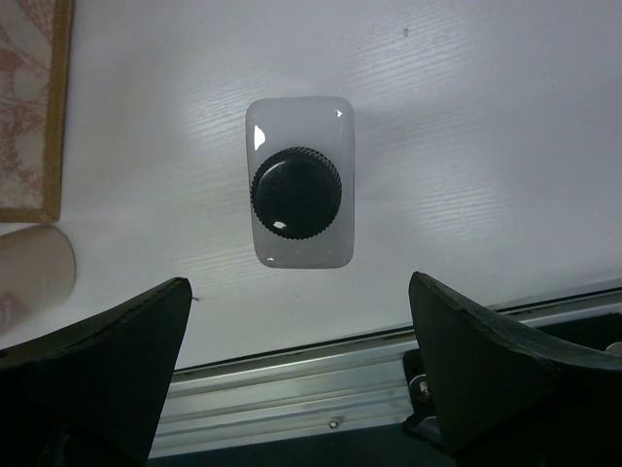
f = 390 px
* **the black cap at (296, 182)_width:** 3.4cm
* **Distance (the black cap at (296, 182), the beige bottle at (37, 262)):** 29.3cm
